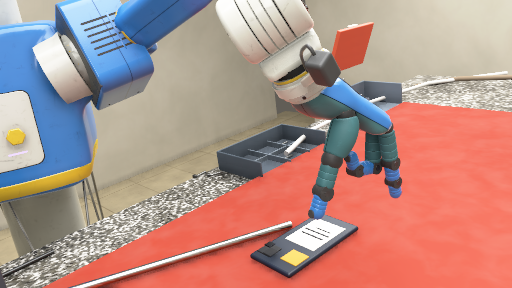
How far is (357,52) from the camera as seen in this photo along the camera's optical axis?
1305 mm

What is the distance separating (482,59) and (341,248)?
2.106 metres

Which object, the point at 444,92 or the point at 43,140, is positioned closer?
the point at 43,140

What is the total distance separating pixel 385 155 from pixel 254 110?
3.257m

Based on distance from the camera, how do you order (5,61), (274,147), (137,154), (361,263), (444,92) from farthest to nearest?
(137,154) > (444,92) > (274,147) > (5,61) > (361,263)

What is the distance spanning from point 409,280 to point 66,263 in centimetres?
52.1

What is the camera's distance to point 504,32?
224.2cm

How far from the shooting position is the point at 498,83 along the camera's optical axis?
1.430m

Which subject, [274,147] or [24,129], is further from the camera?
[274,147]

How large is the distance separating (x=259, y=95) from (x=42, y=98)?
117.85 inches

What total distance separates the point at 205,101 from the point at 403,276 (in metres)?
2.887

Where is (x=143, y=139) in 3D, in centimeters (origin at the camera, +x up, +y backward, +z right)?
(3.0, -303.2, -76.2)

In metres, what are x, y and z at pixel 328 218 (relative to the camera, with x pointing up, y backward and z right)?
(-0.118, -0.710, 0.115)

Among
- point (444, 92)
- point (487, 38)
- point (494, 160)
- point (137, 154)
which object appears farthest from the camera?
point (137, 154)

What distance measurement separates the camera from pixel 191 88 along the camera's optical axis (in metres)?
3.247

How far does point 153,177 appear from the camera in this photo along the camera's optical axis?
9.728 feet

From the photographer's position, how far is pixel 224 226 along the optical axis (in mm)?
741

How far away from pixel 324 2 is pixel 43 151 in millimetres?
2469

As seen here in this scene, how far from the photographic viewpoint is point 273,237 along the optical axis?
2.266ft

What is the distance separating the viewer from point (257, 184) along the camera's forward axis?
2.899 feet

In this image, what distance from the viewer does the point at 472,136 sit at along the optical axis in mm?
988

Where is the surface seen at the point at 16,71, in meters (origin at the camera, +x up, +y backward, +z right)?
(0.126, -0.776, -0.415)
